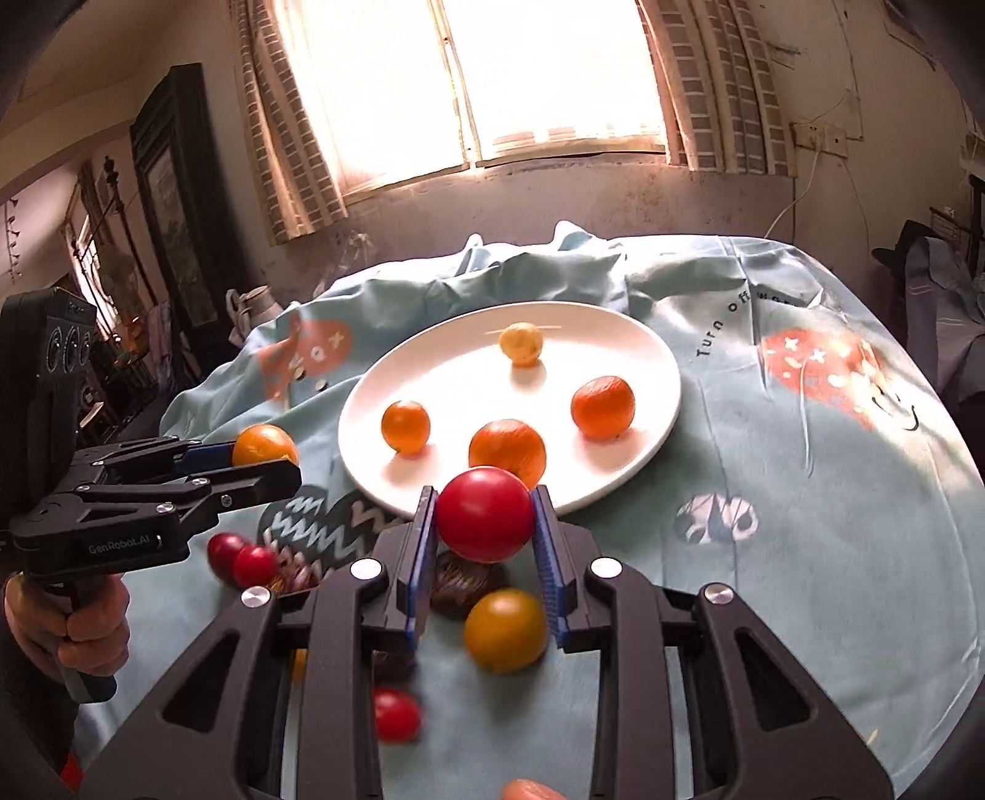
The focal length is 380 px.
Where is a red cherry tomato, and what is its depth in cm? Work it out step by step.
Location: (484, 512)
Endpoints: (451, 480), (520, 549)
Size in pixels = sqrt((520 - 451)^2 + (549 - 480)^2) = 98 px
Real size ≈ 2.9 cm
Depth = focal length * real size / size in pixels = 380 * 2.9 / 98 = 11.2 cm
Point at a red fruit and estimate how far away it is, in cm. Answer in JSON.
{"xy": [254, 568], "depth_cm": 18.8}
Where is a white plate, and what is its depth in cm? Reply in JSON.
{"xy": [453, 368], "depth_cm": 35.2}
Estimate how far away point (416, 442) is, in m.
0.259
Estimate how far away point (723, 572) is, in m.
0.147
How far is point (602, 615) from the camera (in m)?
0.065
